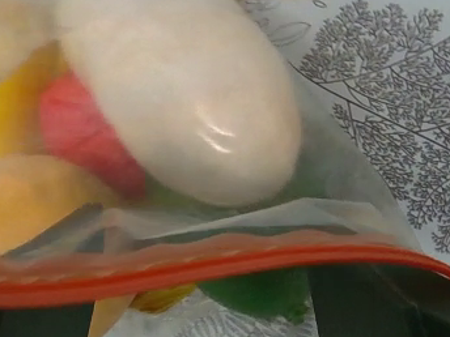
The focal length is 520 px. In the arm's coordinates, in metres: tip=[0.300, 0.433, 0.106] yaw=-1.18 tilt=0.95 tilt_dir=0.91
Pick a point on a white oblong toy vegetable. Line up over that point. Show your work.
White oblong toy vegetable: at (191, 85)
Going straight down, the gripper lands at: (203, 216)
Offset right in the picture ≈ -0.002 m
Offset up in the picture ≈ 0.038 m
Picture right, in the arm's axes = (cos(yaw), sin(yaw)) = (cos(-1.18), sin(-1.18)) = (0.381, -0.925)
Picture up, in the arm's axes = (-sin(yaw), cos(yaw)) = (0.925, 0.381)
Move = offset right × picture right + offset up × picture up = -0.002 × (0.381, -0.925) + 0.038 × (0.925, 0.381) = (0.034, 0.016) m
Goal = tip + move = (0.300, 0.433) + (0.034, 0.016) = (0.334, 0.449) m
Distance to move = √(0.034² + 0.016²) = 0.038 m
Lined up already (within 0.02 m)? 0.038 ≥ 0.02, so no
